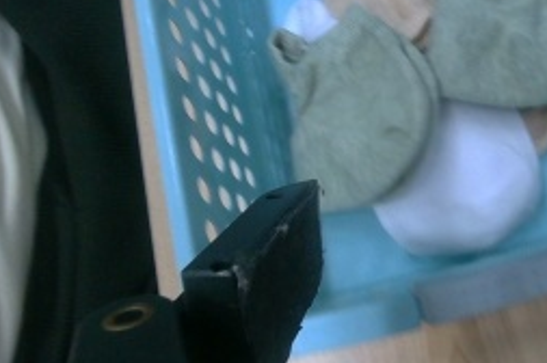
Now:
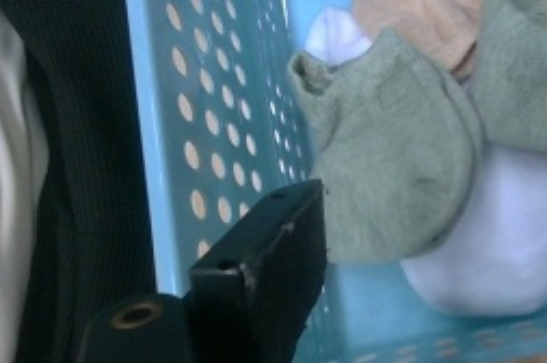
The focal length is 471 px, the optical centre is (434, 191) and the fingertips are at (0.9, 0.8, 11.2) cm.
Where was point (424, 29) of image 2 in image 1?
[386, 9]
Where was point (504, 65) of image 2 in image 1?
[455, 32]
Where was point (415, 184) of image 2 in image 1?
[383, 135]
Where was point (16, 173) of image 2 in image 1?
[18, 156]
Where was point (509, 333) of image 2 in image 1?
[474, 266]
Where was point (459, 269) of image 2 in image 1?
[425, 210]
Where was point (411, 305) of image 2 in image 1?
[386, 248]
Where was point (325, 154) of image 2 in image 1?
[304, 117]
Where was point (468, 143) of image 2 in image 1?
[426, 96]
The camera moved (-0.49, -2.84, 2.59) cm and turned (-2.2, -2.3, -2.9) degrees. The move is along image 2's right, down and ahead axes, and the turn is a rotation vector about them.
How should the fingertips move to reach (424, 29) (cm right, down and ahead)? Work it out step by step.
In image 1: (386, 9)
Lens distortion: small
Corrected for the turn = (386, 9) rotated by (2.2, 2.3, 2.9) degrees = (414, -13)
Parallax in y = -13 - 29 = -42 px
Pixels from centre = -13 - 191 = -204 px
Depth = (focal length · move down - pixels from centre · move ahead) / parallax = (471 · (-2.84) - (-204) · 2.59) / (-42) = (-1337.64 - (-528.36)) / (-42) = -809.28 / (-42) = 19.3 cm
Right of the camera = (x - centre x) · depth / focal length = (424 - 434) · 19.3 / 471 = -0.4 cm
Down from the camera = (y - centre y) · depth / focal length = (29 - 191) · 19.3 / 471 = -6.6 cm
From the fingertips = (right, down, depth) - fingertips = (-0.4, -6.6, 19.3) - (0.9, 0.8, 11.2) = (-1.3, -7.4, 8.1) cm
If I closed now, would that point be between the fingertips? no
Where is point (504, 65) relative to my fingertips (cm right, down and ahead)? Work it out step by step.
In image 1: (455, 32)
Lens distortion: small
Corrected for the turn = (455, 32) rotated by (2.2, 2.3, 2.9) degrees = (483, 13)
Parallax in y = 13 - 65 = -52 px
Pixels from centre = 13 - 191 = -178 px
Depth = (focal length · move down - pixels from centre · move ahead) / parallax = (471 · (-2.84) - (-178) · 2.59) / (-52) = (-1337.64 - (-461.02)) / (-52) = -876.62 / (-52) = 16.9 cm
Right of the camera = (x - centre x) · depth / focal length = (504 - 434) · 16.9 / 471 = 2.5 cm
Down from the camera = (y - centre y) · depth / focal length = (65 - 191) · 16.9 / 471 = -4.5 cm
From the fingertips = (right, down, depth) - fingertips = (2.5, -4.5, 16.9) - (0.9, 0.8, 11.2) = (1.6, -5.3, 5.7) cm
If I closed now, would that point be between the fingertips? no
